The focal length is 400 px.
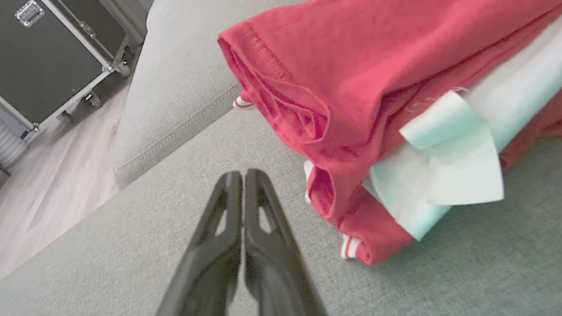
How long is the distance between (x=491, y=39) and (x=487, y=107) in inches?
1.19

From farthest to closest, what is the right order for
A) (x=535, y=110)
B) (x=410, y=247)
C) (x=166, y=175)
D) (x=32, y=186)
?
1. (x=32, y=186)
2. (x=166, y=175)
3. (x=410, y=247)
4. (x=535, y=110)

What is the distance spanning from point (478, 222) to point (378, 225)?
0.042 metres

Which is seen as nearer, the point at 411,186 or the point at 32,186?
the point at 411,186

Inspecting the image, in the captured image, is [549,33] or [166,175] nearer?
[549,33]

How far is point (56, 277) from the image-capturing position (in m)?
0.351

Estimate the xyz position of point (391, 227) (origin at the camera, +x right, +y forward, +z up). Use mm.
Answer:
(45, 172, -29)

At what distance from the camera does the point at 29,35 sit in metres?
2.236

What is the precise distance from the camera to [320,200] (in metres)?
0.185

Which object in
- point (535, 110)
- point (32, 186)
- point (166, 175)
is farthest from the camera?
point (32, 186)

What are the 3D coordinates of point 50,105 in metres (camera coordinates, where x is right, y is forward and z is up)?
(-1.499, 2.469, 0.344)

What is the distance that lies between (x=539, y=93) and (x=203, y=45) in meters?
0.597

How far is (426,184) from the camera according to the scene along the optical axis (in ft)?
0.547

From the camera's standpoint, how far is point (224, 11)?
761 mm

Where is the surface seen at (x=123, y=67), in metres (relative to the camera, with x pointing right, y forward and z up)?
(-1.067, 2.612, 0.610)

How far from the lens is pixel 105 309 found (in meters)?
0.269

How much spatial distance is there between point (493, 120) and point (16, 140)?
3508mm

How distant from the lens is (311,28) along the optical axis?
0.199 meters

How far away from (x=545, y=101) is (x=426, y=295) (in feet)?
0.286

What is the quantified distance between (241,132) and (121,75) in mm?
2746

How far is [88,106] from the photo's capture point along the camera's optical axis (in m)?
2.768

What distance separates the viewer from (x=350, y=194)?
0.169 metres

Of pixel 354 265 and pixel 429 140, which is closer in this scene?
pixel 429 140
